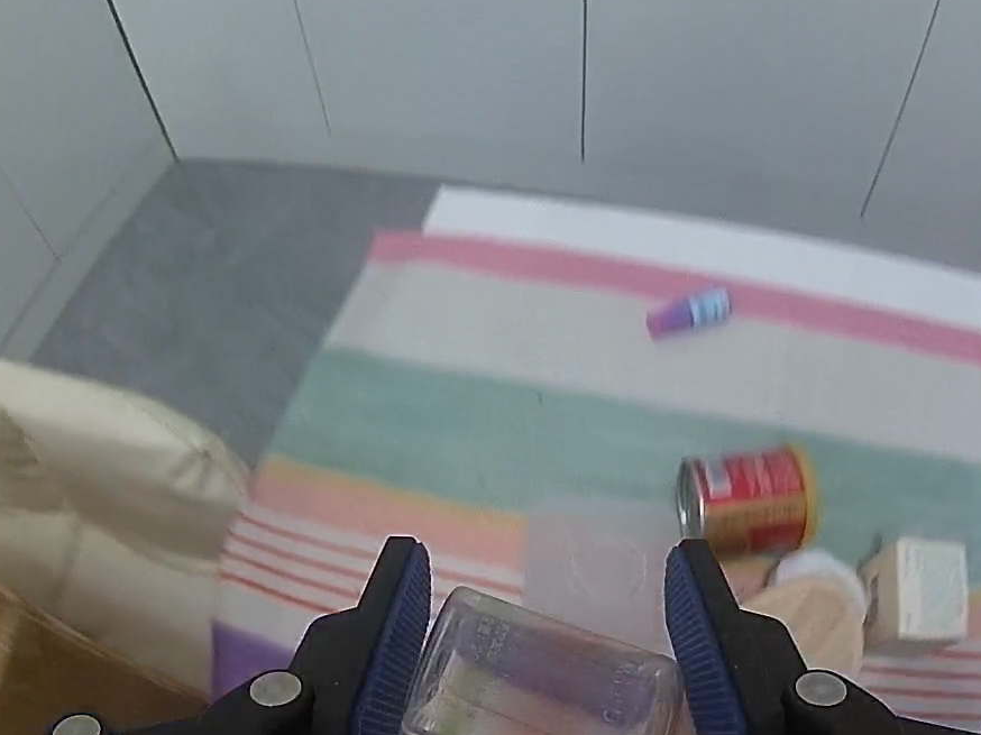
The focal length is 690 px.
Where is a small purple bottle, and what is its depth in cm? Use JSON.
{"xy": [690, 312], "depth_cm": 43.8}
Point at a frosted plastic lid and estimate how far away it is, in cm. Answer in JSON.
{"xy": [593, 564], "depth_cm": 36.5}
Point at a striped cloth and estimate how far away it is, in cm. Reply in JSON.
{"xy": [436, 402], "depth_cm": 42.2}
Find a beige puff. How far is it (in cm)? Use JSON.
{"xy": [817, 609], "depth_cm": 29.5}
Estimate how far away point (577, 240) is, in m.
0.49
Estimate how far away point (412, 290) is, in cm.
47.2
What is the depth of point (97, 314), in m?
1.08
